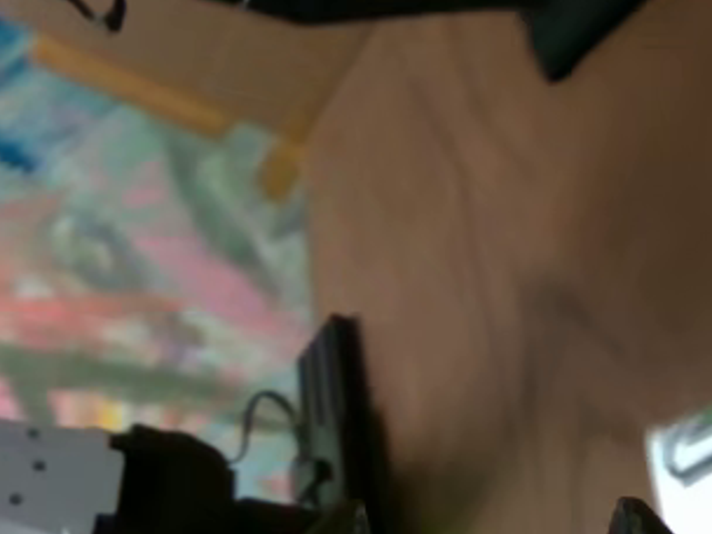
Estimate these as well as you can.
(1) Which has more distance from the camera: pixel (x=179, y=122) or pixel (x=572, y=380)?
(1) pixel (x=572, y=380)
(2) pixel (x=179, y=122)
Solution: 2
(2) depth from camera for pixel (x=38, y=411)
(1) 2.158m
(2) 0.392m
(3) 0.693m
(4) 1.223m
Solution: 4
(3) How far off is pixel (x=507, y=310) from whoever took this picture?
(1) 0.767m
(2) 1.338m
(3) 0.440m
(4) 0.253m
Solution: 3
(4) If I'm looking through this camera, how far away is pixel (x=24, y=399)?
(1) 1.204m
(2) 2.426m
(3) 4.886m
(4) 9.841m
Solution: 1
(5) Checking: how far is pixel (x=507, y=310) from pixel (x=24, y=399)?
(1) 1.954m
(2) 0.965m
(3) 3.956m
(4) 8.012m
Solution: 2
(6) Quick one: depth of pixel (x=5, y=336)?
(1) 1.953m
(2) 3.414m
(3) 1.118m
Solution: 3
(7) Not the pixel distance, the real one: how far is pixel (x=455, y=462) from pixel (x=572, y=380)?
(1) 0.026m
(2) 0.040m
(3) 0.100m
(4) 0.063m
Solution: 3
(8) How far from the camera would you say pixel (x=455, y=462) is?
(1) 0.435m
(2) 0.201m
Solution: 1
